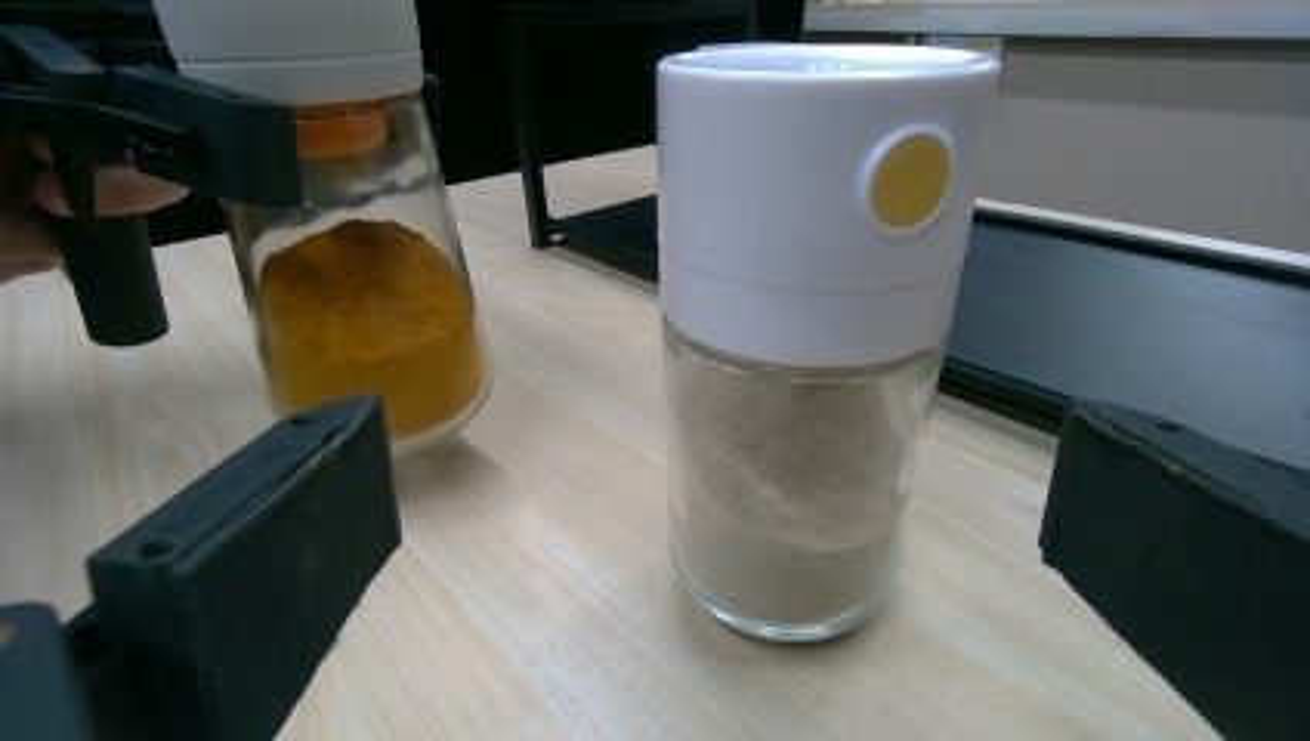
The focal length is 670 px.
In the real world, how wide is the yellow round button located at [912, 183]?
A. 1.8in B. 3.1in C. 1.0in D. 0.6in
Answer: D
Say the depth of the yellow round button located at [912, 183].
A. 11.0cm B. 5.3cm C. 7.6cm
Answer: A
